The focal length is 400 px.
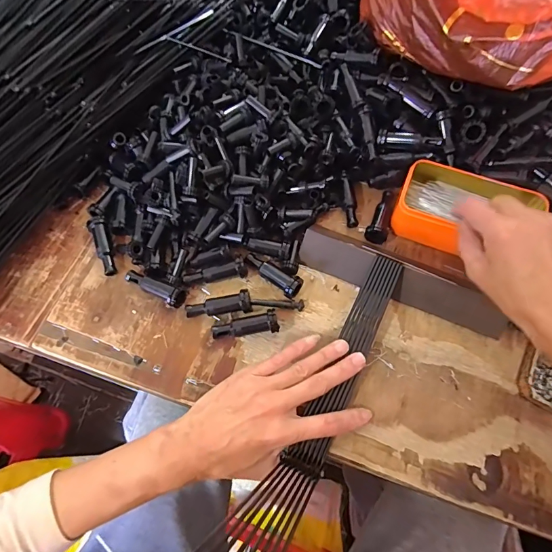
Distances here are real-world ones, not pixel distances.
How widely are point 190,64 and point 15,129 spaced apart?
20.4cm

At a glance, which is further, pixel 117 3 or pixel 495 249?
pixel 117 3

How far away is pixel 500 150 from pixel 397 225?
0.13m

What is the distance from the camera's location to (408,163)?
1.436 ft

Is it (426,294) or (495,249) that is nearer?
(495,249)

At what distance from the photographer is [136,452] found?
33.2cm

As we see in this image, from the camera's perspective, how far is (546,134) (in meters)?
0.43

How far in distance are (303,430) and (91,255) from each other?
0.29 metres

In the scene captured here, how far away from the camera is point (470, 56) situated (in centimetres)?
38.3

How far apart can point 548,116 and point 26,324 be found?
0.61m

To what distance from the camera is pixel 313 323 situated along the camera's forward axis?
1.336 feet

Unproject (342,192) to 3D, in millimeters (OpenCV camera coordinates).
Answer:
(76, -96, 454)

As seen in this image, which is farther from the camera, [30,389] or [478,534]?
[30,389]

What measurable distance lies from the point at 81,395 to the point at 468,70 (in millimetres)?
1111

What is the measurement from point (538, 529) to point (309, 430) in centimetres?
20.6

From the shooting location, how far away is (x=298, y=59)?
0.48 metres

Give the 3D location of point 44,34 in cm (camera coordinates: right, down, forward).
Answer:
(-24.5, -25.5, 41.8)

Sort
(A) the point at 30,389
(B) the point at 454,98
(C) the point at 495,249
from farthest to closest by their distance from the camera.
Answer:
(A) the point at 30,389 → (B) the point at 454,98 → (C) the point at 495,249

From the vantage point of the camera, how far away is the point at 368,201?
1.539 feet

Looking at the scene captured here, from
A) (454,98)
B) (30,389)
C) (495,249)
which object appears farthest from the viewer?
(30,389)

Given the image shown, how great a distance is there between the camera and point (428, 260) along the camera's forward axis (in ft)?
1.43

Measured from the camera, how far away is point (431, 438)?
1.188 feet

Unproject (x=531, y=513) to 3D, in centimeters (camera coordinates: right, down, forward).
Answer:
(21.6, 20.0, 33.3)
